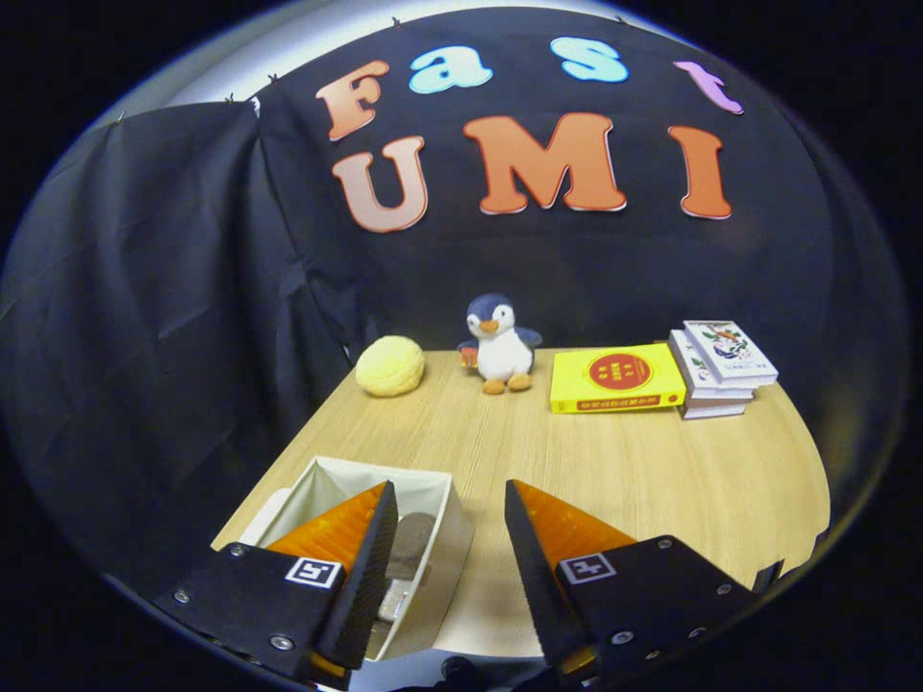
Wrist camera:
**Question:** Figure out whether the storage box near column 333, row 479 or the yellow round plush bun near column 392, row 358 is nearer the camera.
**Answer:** The storage box is closer.

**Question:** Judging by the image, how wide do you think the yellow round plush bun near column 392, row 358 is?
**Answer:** Somewhere near 15.7 centimetres.

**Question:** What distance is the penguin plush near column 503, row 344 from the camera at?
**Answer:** The depth is 66.0 centimetres.

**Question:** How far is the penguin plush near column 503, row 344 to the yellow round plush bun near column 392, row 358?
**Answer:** They're about 24.4 centimetres apart.

